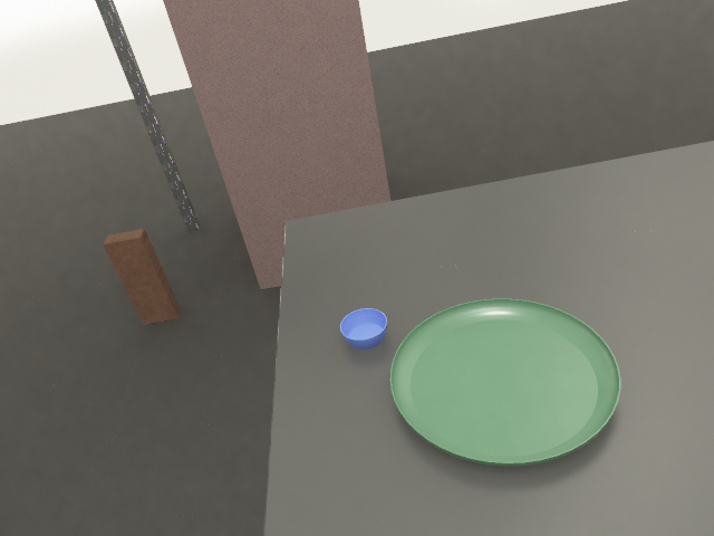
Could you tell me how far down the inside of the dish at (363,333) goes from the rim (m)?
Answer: 0.02
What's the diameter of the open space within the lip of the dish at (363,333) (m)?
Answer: 0.05
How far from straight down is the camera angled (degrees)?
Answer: 56
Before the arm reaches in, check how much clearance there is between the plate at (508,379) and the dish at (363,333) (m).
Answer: 0.03
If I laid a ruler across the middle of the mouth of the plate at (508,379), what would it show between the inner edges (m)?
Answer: 0.23
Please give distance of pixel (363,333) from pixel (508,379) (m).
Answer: 0.19
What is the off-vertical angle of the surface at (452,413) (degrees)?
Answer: 90
